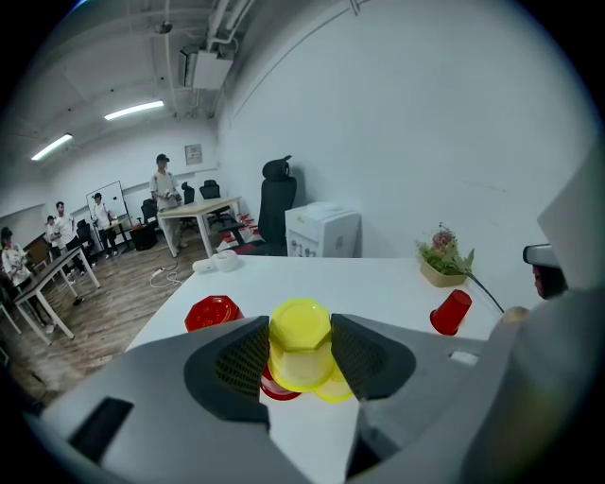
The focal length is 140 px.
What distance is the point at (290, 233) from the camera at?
0.798 m.
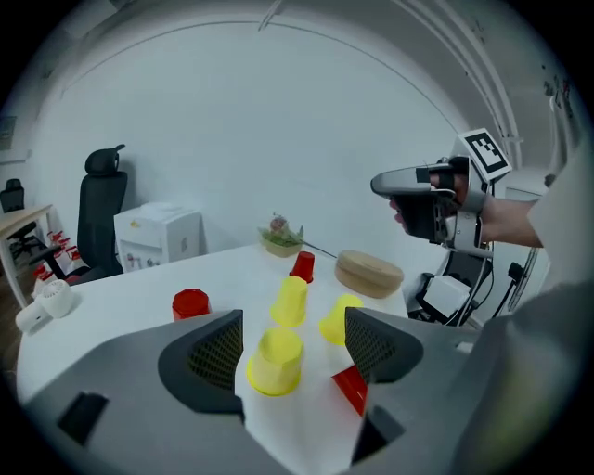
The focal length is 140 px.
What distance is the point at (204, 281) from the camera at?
0.300 m.
